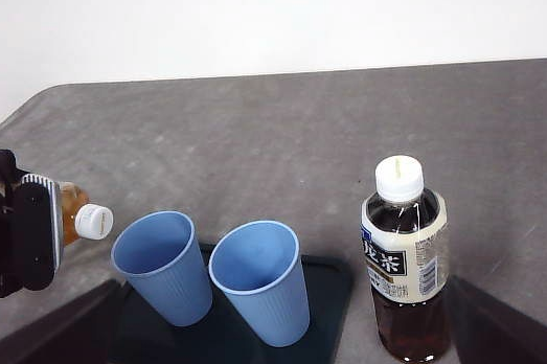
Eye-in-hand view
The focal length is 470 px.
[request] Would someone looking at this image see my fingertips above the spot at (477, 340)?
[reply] yes
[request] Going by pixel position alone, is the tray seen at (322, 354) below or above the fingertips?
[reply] below
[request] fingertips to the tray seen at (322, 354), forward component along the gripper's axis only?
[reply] 25.1 centimetres
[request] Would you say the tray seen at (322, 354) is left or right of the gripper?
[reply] right
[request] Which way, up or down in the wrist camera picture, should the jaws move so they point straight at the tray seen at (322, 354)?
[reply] down
